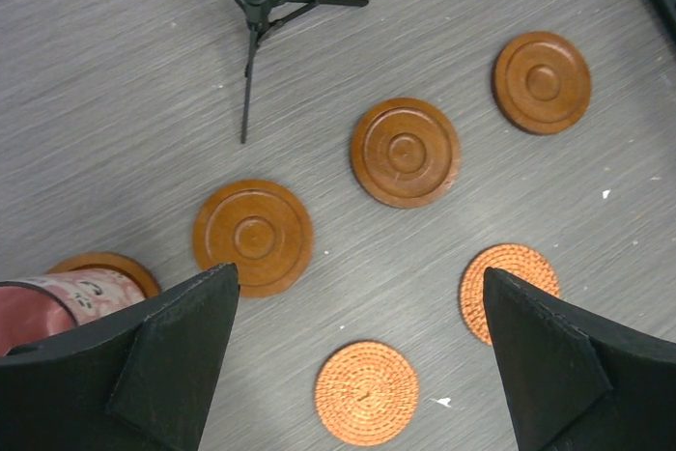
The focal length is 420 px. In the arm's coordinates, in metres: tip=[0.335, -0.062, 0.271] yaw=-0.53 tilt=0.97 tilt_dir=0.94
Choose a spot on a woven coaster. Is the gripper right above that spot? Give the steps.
Woven coaster: at (367, 388)
Going straight down, the gripper lands at: (327, 264)
Gap right in the picture ≈ 0.039 m
Gap up in the picture ≈ -0.118 m
Picture right, in the arm's axes = (cos(yaw), sin(yaw)) = (cos(-0.53), sin(-0.53)) = (0.863, -0.506)
Picture up, in the arm's axes = (-sin(yaw), cos(yaw)) = (0.506, 0.863)
Move = gap right × picture right + gap up × picture up = 0.039 × (0.863, -0.506) + (-0.118) × (0.506, 0.863) = (-0.026, -0.122) m
New position = tip + move = (0.335, -0.062) + (-0.026, -0.122) = (0.309, -0.184) m
Distance to move = √((-0.026)² + (-0.122)²) = 0.125 m
Lined up (within 0.02 m)? 0.125 ≥ 0.02, so no
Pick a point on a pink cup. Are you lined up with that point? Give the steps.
Pink cup: at (17, 311)
Going straight down, the gripper lands at: (327, 264)
Gap right in the picture ≈ -0.192 m
Gap up in the picture ≈ -0.026 m
Picture right, in the arm's axes = (cos(yaw), sin(yaw)) = (cos(-0.53), sin(-0.53)) = (0.863, -0.506)
Picture up, in the arm's axes = (-sin(yaw), cos(yaw)) = (0.506, 0.863)
Move = gap right × picture right + gap up × picture up = -0.192 × (0.863, -0.506) + (-0.026) × (0.506, 0.863) = (-0.179, 0.075) m
New position = tip + move = (0.335, -0.062) + (-0.179, 0.075) = (0.156, 0.013) m
Distance to move = √((-0.179)² + 0.075²) = 0.194 m
Lined up (within 0.02 m)? 0.194 ≥ 0.02, so no
